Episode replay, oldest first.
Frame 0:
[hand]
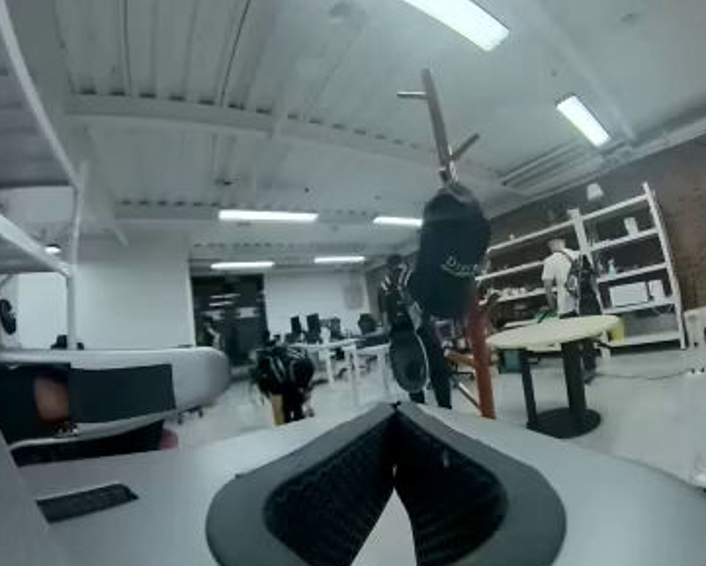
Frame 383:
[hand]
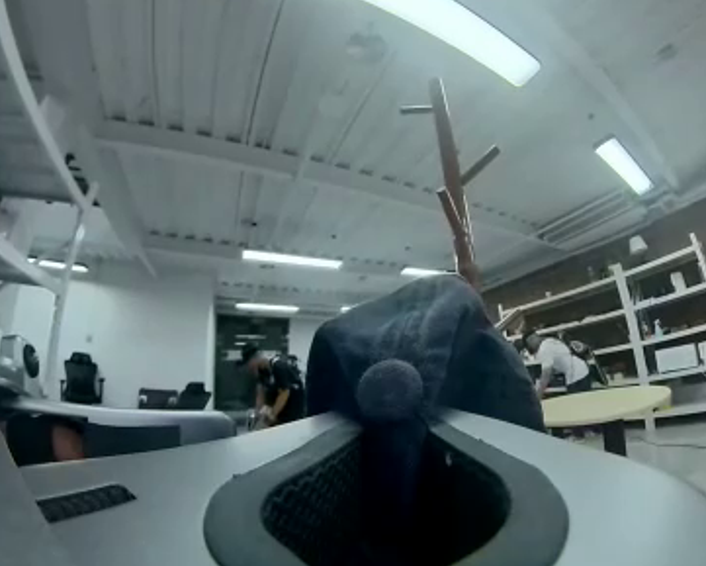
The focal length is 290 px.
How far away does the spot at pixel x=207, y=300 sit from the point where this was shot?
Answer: About 14.5 ft from the camera.
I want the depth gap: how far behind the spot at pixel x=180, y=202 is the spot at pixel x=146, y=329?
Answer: About 3.7 ft further away.
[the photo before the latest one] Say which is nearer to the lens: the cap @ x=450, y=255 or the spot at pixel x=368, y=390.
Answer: The cap @ x=450, y=255, by the look of it.
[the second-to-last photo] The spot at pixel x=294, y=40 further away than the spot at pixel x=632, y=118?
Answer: nope
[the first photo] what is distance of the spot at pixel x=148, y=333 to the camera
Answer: Roughly 13.4 ft.
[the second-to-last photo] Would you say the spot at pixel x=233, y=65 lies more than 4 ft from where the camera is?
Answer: yep
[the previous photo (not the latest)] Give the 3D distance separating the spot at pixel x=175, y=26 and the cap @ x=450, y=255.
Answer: Approximately 7.0 ft.
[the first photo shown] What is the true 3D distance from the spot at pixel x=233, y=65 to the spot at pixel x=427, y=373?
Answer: I get 8.9 ft.
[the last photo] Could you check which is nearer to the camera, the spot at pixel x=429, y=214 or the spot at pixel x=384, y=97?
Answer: The spot at pixel x=384, y=97 is nearer.
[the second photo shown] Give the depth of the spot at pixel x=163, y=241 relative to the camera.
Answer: 11.6 ft.
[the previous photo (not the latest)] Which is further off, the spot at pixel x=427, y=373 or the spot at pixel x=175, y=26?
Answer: Looks like the spot at pixel x=427, y=373.
